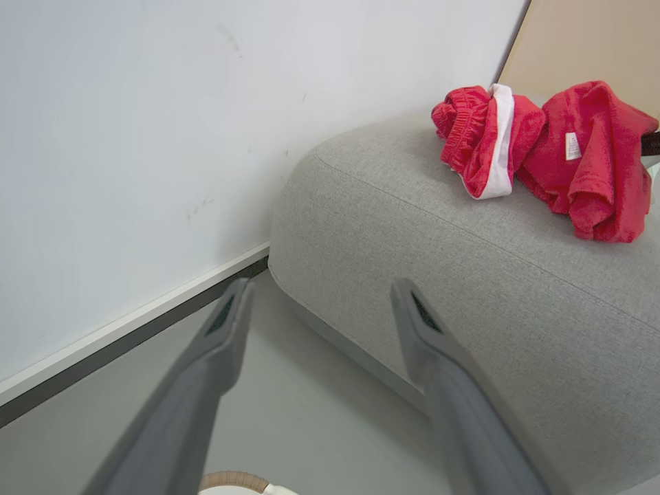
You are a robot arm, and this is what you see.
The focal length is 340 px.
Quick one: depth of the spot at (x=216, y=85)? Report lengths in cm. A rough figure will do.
43
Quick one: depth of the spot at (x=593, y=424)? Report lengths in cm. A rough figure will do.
32
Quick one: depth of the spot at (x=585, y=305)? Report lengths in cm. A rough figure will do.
32
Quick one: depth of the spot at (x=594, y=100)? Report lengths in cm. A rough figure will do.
35
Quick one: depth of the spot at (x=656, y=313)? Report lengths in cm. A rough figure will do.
31
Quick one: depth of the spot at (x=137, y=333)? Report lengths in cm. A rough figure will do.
51
